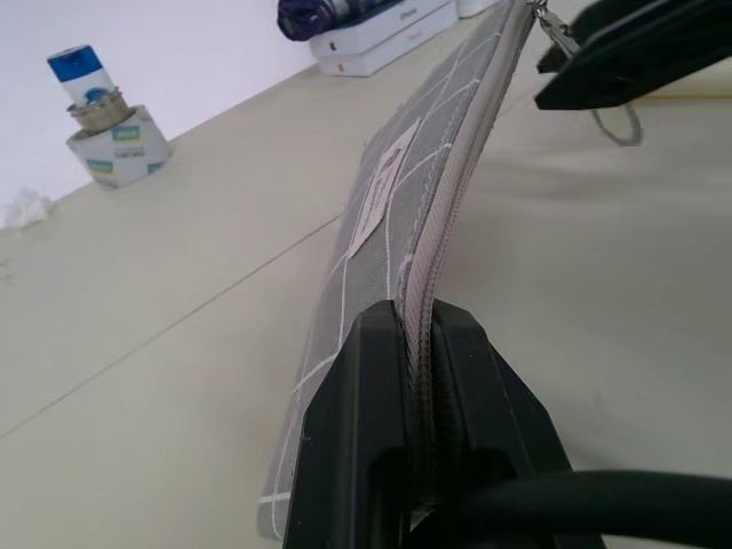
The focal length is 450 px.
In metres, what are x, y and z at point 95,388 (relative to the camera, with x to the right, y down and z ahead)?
(-0.144, 0.059, 0.238)

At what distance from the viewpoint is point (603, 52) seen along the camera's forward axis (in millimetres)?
144

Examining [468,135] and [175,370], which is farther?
[175,370]

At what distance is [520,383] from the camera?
0.221ft

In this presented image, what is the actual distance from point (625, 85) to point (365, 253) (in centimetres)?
10.8

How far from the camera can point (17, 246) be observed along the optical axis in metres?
0.453

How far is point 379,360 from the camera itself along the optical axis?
0.225ft

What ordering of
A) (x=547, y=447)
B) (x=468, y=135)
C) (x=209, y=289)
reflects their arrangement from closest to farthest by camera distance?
(x=547, y=447) < (x=468, y=135) < (x=209, y=289)

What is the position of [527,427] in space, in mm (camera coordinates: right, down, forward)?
(22, 21, 62)

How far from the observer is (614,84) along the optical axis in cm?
15.3

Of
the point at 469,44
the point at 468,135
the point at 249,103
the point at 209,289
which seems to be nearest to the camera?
the point at 468,135

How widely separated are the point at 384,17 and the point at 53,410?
0.501m

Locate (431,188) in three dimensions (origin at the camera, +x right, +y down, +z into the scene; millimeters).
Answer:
(14, -19, 96)

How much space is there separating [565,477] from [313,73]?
2.114 feet

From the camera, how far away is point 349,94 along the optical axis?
501 mm

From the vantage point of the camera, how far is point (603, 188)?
23.0 cm

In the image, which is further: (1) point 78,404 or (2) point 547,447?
(1) point 78,404

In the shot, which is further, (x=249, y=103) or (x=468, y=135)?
(x=249, y=103)

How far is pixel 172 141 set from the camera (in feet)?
1.884

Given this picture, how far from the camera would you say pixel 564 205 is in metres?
0.229

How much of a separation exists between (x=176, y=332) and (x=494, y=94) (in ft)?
0.708

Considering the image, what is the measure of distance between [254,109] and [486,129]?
532 mm
